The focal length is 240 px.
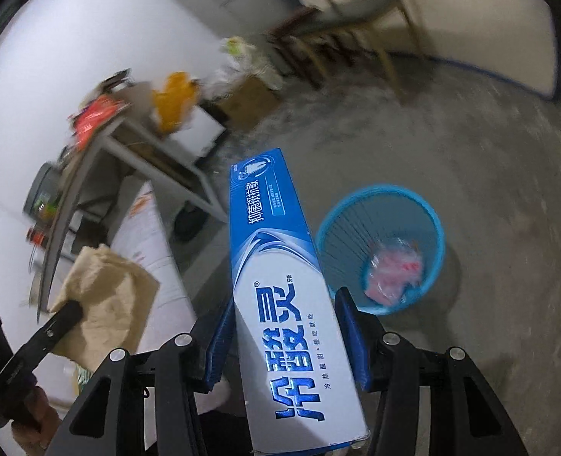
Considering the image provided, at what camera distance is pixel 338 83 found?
1100mm

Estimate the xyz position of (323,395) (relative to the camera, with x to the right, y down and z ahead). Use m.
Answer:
(0.016, 0.061, 0.068)

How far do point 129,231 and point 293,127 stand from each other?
954mm

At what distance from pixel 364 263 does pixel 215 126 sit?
4.646 ft

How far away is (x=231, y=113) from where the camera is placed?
1290 mm

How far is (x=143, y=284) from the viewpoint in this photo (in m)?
0.156

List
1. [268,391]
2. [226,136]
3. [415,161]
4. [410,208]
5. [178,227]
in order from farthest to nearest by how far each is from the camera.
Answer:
[226,136]
[178,227]
[415,161]
[410,208]
[268,391]

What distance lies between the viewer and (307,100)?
1.197m

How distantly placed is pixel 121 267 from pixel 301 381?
0.154 metres

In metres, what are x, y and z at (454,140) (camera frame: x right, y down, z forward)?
(0.574, -0.298, 0.580)

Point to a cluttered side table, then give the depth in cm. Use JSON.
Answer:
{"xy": [128, 138], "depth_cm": 126.6}

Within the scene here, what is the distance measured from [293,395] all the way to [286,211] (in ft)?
0.317

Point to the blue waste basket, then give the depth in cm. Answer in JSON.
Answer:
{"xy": [380, 249], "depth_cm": 56.4}

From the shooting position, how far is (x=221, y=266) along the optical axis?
3.274 ft

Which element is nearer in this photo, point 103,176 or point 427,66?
point 427,66

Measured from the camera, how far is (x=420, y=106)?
718mm

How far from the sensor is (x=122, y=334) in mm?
135

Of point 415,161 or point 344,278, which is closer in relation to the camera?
point 344,278

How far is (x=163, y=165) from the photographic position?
56.42 inches
